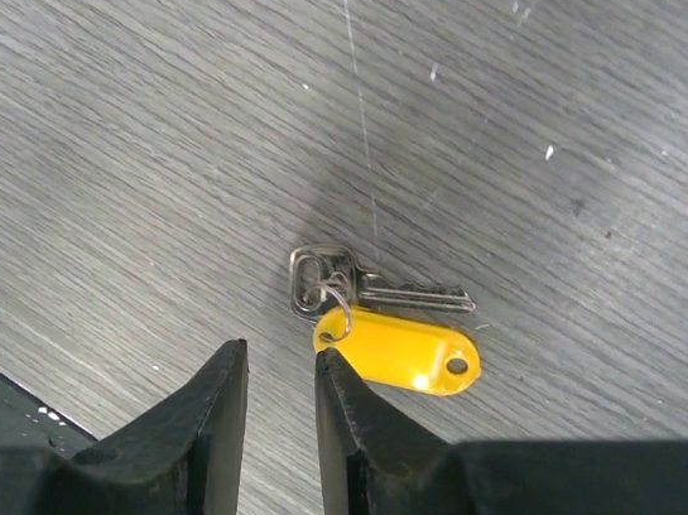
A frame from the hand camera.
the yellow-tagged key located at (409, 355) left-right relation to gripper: right
